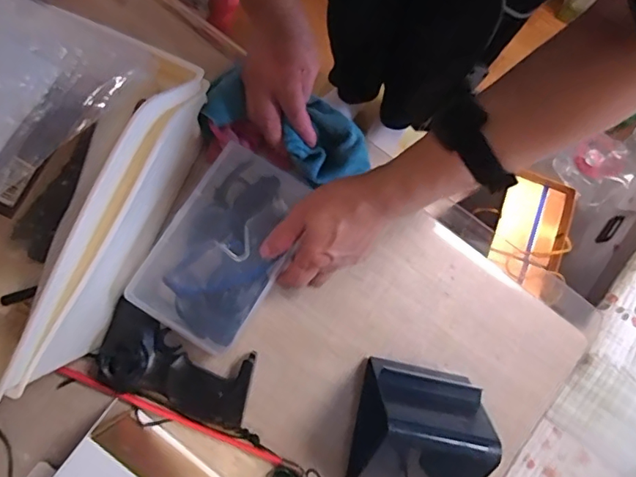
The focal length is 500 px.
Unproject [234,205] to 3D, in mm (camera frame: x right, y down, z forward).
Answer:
(-83, -35, 497)

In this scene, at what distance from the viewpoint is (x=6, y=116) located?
33.5cm

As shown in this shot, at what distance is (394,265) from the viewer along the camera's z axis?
52.1 cm

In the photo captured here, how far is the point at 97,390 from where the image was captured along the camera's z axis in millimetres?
501

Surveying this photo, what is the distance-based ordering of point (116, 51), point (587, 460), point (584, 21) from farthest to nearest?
point (587, 460)
point (116, 51)
point (584, 21)

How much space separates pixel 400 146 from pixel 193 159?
65.2 centimetres

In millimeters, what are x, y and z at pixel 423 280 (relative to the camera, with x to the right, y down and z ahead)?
(112, 41, 520)

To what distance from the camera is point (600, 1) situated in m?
0.293

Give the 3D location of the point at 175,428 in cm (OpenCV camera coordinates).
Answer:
(-13.4, 17.8, 49.8)

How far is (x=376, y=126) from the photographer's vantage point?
1.060 m

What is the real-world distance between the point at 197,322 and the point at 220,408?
0.082 m

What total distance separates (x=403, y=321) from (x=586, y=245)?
2.468ft

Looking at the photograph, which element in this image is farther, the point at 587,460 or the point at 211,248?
the point at 587,460

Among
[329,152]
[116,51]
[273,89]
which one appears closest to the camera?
[116,51]

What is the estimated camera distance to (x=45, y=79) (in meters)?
0.351

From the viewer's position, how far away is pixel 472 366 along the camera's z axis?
508 mm

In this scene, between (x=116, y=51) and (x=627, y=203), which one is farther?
(x=627, y=203)

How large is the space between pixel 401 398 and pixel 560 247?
636 millimetres

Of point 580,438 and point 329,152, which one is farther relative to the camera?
point 580,438

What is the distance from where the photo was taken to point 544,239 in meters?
0.948

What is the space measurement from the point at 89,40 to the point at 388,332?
14.80 inches

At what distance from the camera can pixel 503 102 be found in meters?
0.323

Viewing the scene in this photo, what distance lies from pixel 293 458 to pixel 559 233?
695mm
